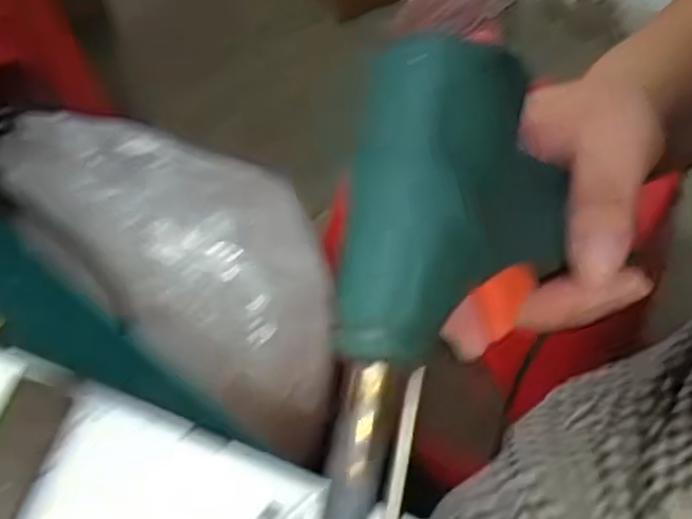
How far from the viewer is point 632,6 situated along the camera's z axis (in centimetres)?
138.5

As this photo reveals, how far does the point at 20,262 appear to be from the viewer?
0.347 metres

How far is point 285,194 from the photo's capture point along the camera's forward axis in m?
0.587

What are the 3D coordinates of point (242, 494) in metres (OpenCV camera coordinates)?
(-0.034, 0.076, 0.245)

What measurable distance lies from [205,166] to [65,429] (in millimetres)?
356

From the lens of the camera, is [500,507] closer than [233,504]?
No

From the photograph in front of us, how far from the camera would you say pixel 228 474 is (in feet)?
0.821

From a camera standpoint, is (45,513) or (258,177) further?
(258,177)

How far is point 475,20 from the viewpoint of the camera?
5.059 feet

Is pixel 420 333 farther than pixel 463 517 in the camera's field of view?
No

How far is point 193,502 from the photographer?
0.244 m

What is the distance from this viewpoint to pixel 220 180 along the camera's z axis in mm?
590

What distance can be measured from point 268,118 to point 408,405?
1.370 m

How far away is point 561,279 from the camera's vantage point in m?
0.248

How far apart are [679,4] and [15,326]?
334 millimetres

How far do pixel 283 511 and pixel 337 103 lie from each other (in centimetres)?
135.9

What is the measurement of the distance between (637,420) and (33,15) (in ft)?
4.007

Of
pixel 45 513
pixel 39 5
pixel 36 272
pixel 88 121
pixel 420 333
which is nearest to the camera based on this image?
pixel 420 333

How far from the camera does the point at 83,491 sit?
0.241 m

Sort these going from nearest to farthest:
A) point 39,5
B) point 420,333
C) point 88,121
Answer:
point 420,333, point 88,121, point 39,5

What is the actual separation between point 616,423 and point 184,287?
31.0 cm

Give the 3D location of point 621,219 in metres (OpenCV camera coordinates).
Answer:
(0.085, -0.012, 0.232)

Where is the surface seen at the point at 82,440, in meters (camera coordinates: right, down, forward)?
(-0.087, 0.060, 0.250)
